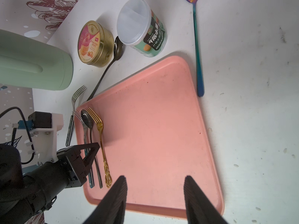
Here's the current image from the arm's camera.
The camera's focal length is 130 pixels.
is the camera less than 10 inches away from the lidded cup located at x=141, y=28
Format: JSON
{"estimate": true}
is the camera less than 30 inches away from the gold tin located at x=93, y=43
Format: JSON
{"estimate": true}
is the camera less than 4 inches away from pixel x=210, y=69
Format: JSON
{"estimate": false}
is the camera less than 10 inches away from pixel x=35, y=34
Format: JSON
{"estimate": false}
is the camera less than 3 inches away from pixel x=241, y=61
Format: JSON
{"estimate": false}
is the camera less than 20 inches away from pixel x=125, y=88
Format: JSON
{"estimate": true}
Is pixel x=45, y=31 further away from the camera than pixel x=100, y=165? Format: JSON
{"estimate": true}
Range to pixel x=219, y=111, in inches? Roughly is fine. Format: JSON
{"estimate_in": 8}
